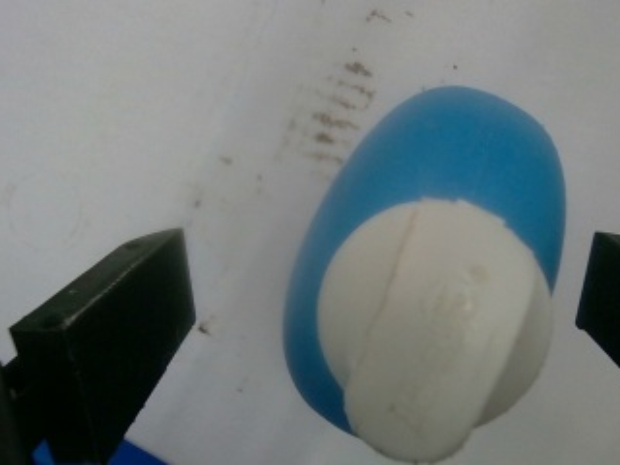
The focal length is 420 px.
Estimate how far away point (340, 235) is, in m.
0.07
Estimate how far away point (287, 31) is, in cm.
25.1
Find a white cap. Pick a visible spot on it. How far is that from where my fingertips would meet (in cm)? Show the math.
Where the fingertips would meet: at (379, 260), depth: about 11.4 cm
White cap: at (434, 305), depth: about 5.2 cm
Ahead = object depth - fingertip depth = 5.2 - 11.4 = -6.2 cm
Right of the fingertips: about 0.2 cm
Down from the fingertips: about 0.1 cm
Total distance = sqrt(ahead^2 + right^2 + down^2) = sqrt((-6.2)^2 + 0.2^2 + 0.1^2) = 6.2 cm
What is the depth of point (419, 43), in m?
0.24
